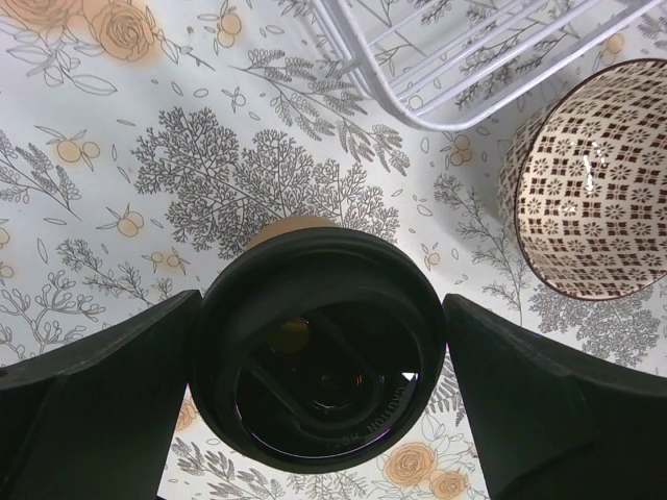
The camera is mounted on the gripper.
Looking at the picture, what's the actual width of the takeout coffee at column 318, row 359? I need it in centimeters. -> approximately 8.6 centimeters
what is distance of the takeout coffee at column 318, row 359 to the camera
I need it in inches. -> approximately 5.5 inches
